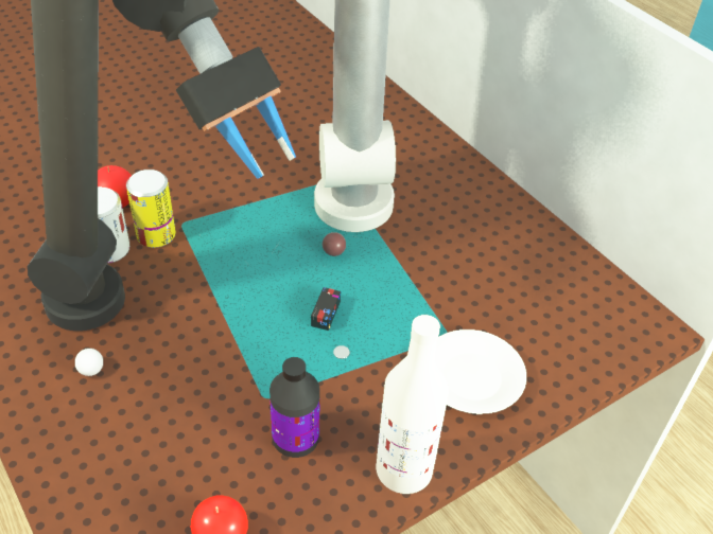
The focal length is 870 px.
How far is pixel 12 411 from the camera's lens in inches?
47.64

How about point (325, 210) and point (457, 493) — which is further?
point (325, 210)

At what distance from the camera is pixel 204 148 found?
163.5cm

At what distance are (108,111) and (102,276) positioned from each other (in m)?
0.514

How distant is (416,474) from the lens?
3.665ft

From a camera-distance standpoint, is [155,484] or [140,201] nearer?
[155,484]

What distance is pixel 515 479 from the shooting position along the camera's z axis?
196.8 cm

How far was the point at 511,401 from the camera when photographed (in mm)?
1239

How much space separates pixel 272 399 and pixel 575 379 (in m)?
0.467

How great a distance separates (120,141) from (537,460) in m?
1.115

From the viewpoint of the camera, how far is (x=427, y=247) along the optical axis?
147.4cm

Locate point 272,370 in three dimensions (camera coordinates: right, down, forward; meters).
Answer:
(-0.125, 0.153, 1.280)

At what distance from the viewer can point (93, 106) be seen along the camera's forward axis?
105.6 cm

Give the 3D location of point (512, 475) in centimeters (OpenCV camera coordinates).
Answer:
(35.2, 47.0, 197.5)

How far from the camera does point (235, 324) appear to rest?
1337mm

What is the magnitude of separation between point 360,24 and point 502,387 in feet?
1.849

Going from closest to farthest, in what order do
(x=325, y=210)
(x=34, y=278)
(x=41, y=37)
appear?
(x=41, y=37) < (x=34, y=278) < (x=325, y=210)
